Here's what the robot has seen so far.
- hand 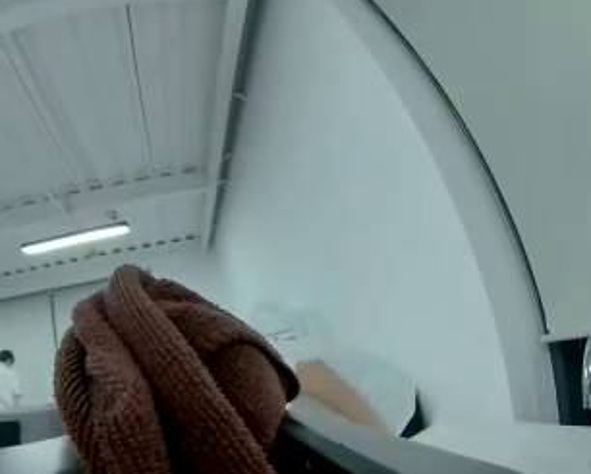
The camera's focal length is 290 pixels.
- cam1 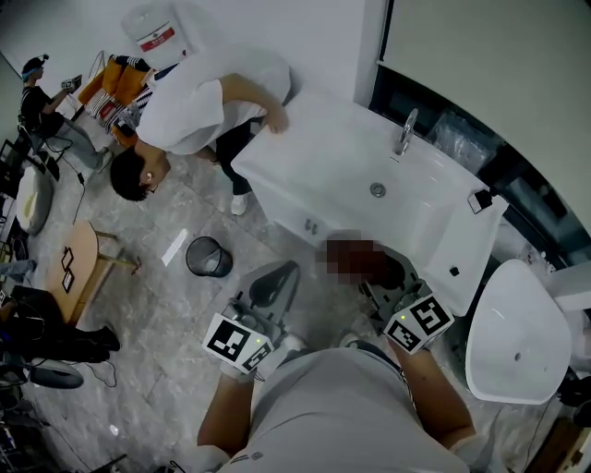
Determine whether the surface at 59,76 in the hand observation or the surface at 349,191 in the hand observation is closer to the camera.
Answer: Going with the surface at 349,191 in the hand observation.
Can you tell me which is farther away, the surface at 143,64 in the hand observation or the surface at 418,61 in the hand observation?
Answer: The surface at 143,64 in the hand observation is further away.
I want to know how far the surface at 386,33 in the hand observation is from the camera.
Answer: It's 92.6 cm away.
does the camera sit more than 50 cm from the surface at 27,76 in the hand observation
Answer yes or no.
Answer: yes
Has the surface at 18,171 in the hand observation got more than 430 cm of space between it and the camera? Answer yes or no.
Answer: no
